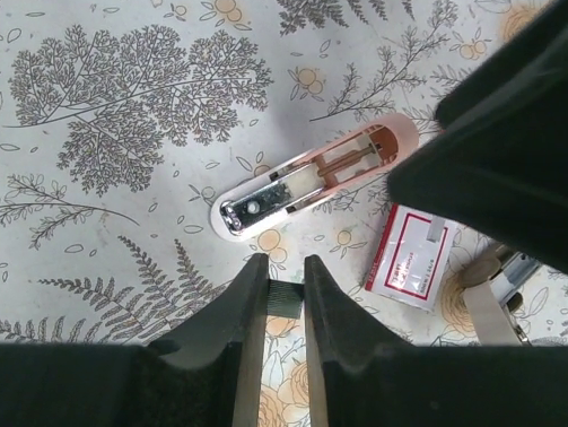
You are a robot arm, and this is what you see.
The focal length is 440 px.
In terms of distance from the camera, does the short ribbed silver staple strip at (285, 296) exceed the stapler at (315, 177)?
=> No
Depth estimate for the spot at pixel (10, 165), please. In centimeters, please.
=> ~22.0 centimeters
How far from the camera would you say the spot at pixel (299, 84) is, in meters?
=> ~0.248 meters
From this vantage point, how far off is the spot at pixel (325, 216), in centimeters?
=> ~24.8 centimeters
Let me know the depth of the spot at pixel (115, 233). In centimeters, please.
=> ~22.7 centimeters
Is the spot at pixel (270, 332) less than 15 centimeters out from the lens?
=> No
